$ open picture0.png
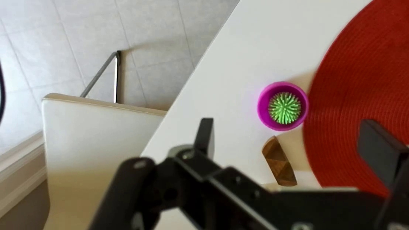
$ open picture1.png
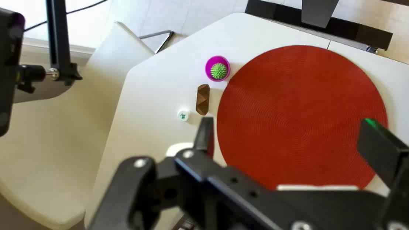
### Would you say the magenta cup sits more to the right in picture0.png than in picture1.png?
yes

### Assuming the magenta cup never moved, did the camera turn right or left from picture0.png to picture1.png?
right

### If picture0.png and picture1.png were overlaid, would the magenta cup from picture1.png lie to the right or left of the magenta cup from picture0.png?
left

